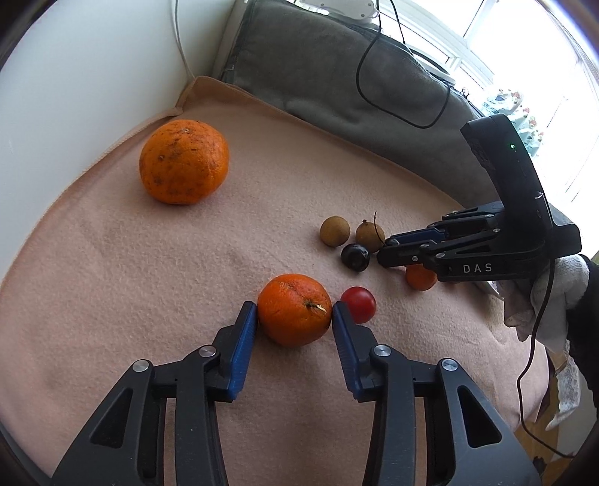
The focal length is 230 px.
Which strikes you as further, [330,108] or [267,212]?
[330,108]

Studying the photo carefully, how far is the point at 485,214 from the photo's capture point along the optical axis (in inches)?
6.22

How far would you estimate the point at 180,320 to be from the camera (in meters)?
0.107

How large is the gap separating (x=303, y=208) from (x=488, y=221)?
167 millimetres

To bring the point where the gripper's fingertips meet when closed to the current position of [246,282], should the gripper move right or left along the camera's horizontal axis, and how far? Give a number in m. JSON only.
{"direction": "left", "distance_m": 0.029}

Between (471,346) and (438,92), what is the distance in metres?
0.360

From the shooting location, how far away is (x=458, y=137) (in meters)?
0.281

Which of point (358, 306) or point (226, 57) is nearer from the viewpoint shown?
point (358, 306)

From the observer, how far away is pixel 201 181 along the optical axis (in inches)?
5.56

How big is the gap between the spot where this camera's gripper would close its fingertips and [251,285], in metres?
0.030

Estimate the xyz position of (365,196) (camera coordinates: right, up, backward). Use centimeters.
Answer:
(8.4, 6.2, -26.4)

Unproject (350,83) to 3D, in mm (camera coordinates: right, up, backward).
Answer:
(79, 237, -262)

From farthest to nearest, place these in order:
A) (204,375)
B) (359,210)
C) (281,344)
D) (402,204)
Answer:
(402,204)
(359,210)
(281,344)
(204,375)

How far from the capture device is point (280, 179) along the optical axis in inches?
8.66

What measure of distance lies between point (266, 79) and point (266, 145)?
5.43 inches

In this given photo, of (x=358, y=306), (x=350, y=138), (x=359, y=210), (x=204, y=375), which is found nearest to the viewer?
(x=204, y=375)

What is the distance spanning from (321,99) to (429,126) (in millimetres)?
172

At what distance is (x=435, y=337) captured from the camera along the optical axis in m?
0.163

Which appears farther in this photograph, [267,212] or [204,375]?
[267,212]

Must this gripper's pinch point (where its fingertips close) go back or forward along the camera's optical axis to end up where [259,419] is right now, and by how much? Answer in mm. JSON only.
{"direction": "back", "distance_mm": 40}

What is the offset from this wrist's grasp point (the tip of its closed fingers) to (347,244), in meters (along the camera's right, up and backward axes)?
(0.042, 0.038, -0.050)

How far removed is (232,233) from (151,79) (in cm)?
19.5

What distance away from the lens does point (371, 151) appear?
338mm

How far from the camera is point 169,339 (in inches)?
3.86

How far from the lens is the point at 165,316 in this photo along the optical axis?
4.11 inches

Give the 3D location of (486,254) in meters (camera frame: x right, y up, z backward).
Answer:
(0.118, -0.003, -0.105)

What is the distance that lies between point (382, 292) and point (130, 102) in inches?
11.50
